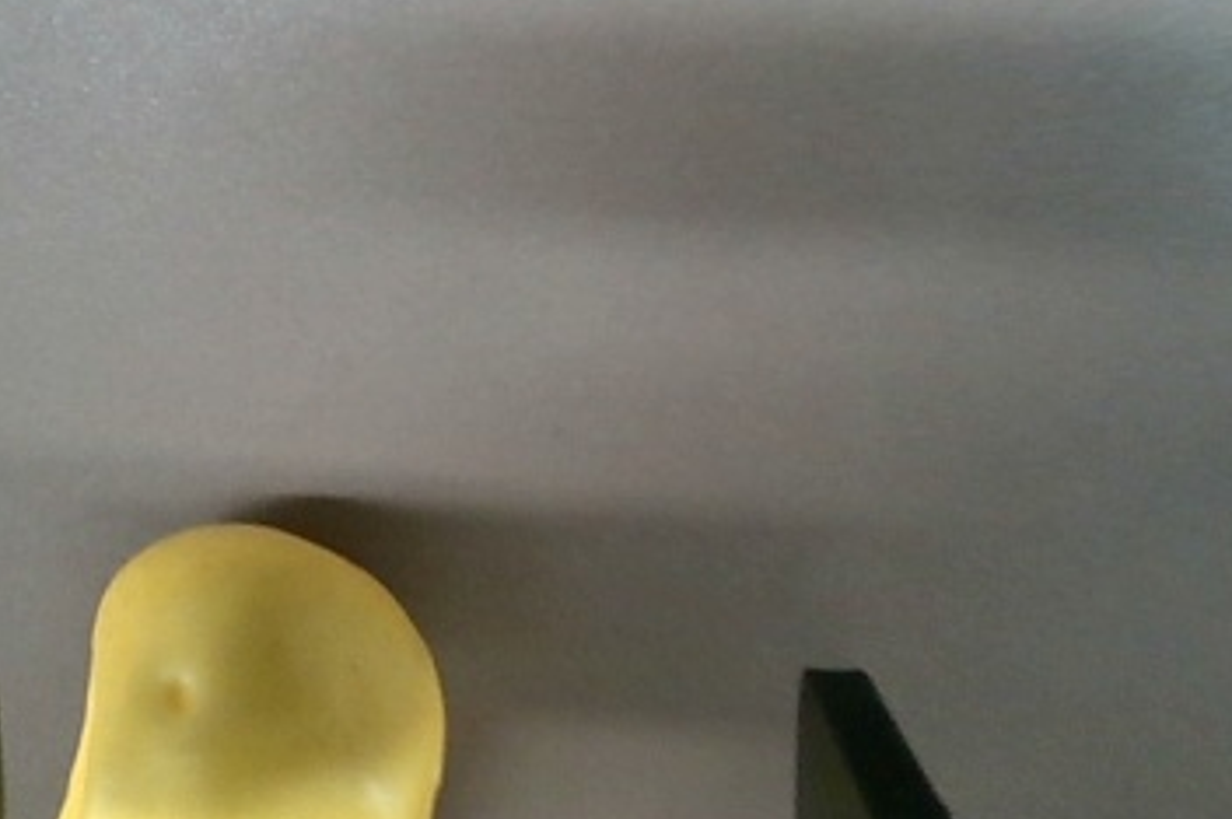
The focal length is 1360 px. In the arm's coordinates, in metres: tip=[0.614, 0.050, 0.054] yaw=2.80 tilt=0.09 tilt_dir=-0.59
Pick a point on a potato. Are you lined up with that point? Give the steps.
Potato: pixel (232, 806)
Where the gripper would land: (426, 689)
Gap right in the image ≈ -0.022 m
Gap up in the image ≈ -0.007 m
Image right, in the arm's axes = (cos(yaw), sin(yaw)) = (cos(2.80), sin(2.80)) = (-0.942, 0.335)
Image up, in the arm's axes = (-sin(yaw), cos(yaw)) = (-0.335, -0.942)
Move = gap right × image right + gap up × image up = -0.022 × (-0.942, 0.335) + (-0.007) × (-0.335, -0.942) = (0.023, -0.001) m
New position = tip + move = (0.614, 0.050) + (0.023, -0.001) = (0.637, 0.049) m
Distance to move = √(0.023² + (-0.001)²) = 0.023 m
Lined up (within 0.02 m)? 0.023 ≥ 0.02, so no
